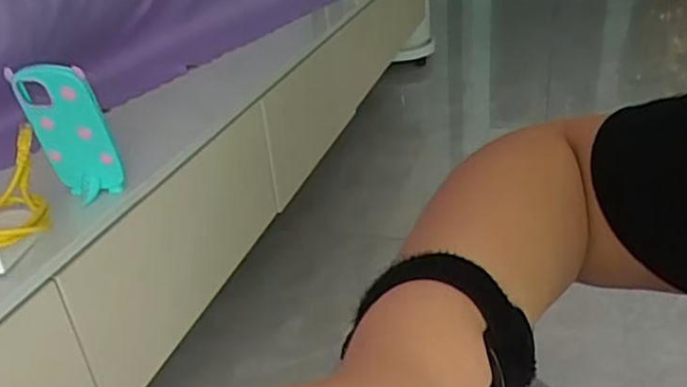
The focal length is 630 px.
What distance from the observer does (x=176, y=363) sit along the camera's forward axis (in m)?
1.07

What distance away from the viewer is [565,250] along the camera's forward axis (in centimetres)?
31.9

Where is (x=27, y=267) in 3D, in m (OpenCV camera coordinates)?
(-0.305, 0.072, 0.623)

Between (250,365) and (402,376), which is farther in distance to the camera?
(250,365)

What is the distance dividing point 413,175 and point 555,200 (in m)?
1.30

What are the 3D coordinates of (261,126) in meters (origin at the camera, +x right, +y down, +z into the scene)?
(-0.133, -0.109, 1.040)

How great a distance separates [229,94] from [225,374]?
0.55m

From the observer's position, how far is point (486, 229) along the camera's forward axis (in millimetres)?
322

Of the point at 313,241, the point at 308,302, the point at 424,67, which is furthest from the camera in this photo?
the point at 424,67

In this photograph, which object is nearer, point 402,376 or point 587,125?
point 402,376

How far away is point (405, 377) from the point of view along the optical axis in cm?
18.0

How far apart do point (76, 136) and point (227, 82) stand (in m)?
0.60

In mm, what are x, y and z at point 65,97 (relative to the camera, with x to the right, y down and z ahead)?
(-287, -99, 670)

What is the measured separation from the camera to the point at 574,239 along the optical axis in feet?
1.04

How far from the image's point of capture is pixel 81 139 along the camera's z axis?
70.8 centimetres

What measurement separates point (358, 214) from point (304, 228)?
0.14 m

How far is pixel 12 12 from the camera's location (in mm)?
855

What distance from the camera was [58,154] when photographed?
28.33 inches

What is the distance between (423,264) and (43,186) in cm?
62.2

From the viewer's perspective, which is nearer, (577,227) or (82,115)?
(577,227)

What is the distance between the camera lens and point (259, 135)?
103.0 cm

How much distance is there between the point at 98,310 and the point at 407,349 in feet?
2.71

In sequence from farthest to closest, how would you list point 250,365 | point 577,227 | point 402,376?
1. point 250,365
2. point 577,227
3. point 402,376
